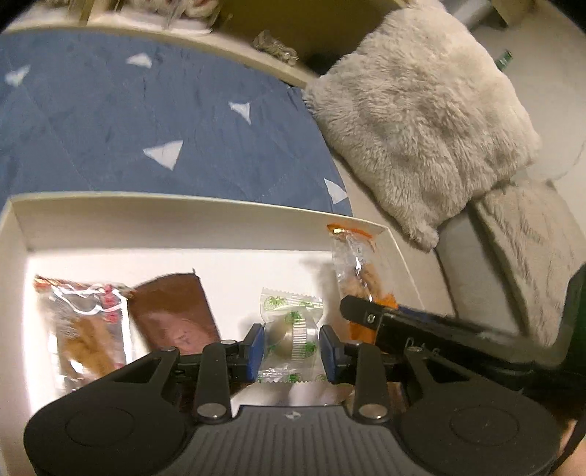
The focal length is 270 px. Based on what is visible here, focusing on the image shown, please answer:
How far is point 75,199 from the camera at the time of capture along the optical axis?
11.3 cm

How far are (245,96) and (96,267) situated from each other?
0.29 meters

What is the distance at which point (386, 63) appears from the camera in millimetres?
318

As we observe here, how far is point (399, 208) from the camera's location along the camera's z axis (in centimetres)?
41.1

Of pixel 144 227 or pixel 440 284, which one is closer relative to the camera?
pixel 144 227

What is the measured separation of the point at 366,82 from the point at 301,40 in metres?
0.39

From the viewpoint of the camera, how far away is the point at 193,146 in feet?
0.76

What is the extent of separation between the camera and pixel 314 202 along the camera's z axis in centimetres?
30.1

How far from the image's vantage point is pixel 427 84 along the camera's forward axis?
0.985ft

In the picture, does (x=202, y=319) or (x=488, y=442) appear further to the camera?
(x=202, y=319)

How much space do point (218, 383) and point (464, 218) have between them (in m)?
0.55

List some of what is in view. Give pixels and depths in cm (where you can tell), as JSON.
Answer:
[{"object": "brown sachet", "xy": [172, 315], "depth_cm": 15.4}, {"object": "candy", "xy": [291, 330], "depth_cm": 14.7}, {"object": "red-trimmed clear packet", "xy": [88, 322]}]

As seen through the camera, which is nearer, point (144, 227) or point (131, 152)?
point (144, 227)

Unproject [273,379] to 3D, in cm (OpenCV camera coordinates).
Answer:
(-1.0, 6.3, 14.5)

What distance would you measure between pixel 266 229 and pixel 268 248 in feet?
0.09

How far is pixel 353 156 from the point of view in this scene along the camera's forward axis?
1.325ft

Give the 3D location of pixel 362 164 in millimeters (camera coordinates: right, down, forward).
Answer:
(111, -163, 401)

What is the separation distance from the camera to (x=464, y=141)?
0.33m
